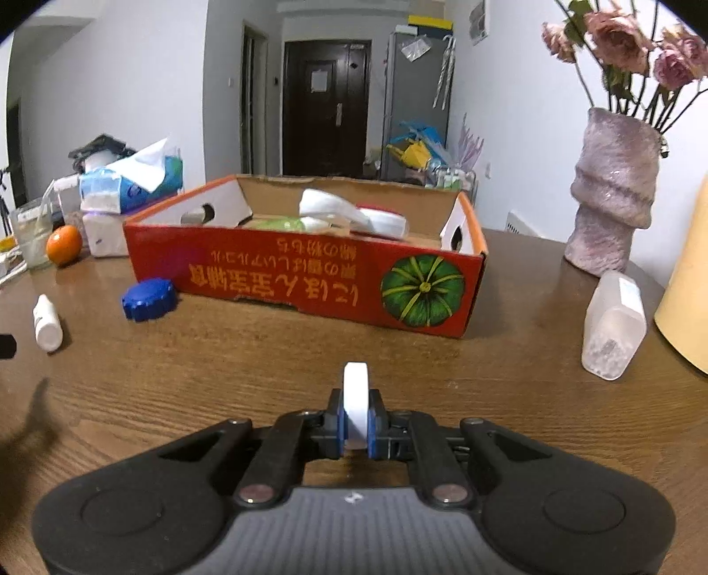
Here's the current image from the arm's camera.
From where this photo was taken, how far away is the spot at pixel [277, 138]?
a: 814.2cm
b: 401.8cm
=> b
The vase at [612, 194] nearer to the lens than the spot at pixel [345, 106]?
a: Yes
b: No
=> a
Let me know the depth of the spot at pixel [80, 420].
a: 10.8cm
b: 15.4cm
c: 7.6cm
=> b
